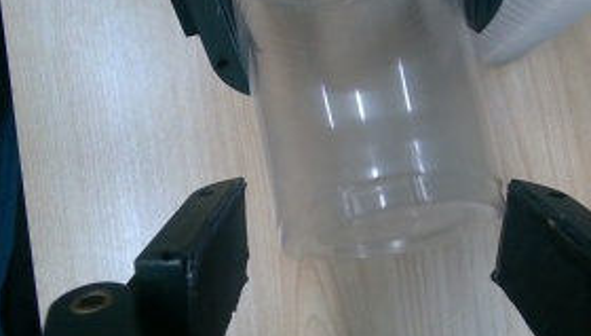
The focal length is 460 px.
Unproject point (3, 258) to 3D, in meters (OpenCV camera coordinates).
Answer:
(-0.170, 0.053, 0.277)

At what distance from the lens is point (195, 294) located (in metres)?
0.071

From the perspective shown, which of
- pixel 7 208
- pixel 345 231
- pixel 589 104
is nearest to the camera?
pixel 345 231

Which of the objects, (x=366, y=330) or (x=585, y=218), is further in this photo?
(x=366, y=330)

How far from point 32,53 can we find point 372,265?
7.72 inches

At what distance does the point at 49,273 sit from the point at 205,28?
0.538ft

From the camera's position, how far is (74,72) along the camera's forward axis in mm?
234

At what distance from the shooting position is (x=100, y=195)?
0.228m

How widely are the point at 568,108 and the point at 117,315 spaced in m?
0.257

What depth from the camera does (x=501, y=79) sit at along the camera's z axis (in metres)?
0.244

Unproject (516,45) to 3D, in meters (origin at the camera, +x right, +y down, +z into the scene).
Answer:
(0.108, -0.060, 0.220)

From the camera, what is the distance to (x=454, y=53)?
0.366 feet

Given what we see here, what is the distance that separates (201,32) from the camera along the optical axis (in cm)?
11.8

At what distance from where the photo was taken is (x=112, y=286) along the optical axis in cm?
7.0

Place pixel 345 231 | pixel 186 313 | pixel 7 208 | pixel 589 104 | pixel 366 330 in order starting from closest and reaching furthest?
1. pixel 186 313
2. pixel 345 231
3. pixel 366 330
4. pixel 589 104
5. pixel 7 208

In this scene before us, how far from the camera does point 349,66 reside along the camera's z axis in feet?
0.352

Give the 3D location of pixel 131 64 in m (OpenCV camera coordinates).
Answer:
(-0.080, -0.051, 0.236)

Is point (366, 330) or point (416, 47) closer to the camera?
point (416, 47)

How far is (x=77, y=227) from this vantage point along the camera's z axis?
22.5cm

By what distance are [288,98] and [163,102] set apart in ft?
0.456

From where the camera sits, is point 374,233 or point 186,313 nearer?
point 186,313

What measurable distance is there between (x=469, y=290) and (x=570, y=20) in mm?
136

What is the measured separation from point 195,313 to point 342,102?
0.191 ft
